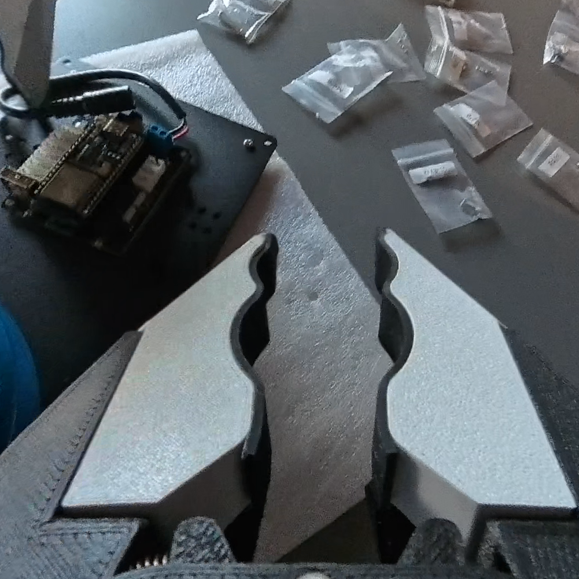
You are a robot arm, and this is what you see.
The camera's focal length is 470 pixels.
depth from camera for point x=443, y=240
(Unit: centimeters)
About 25.7 cm.

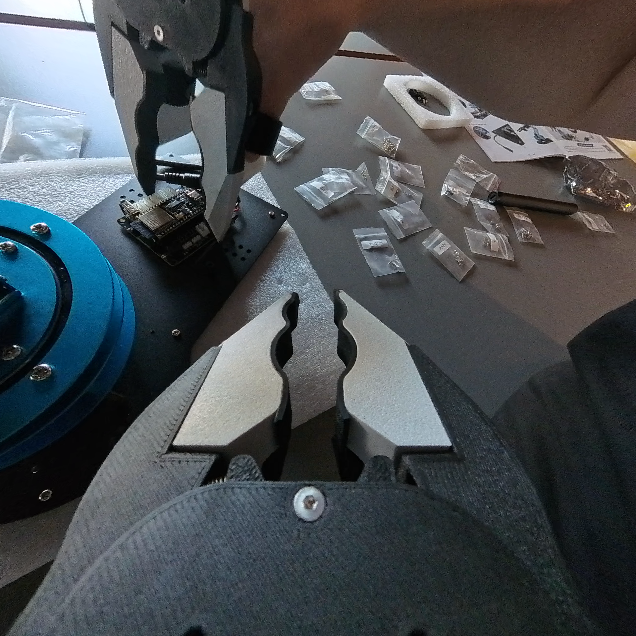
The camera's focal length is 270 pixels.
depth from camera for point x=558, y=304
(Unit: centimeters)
About 32.0 cm.

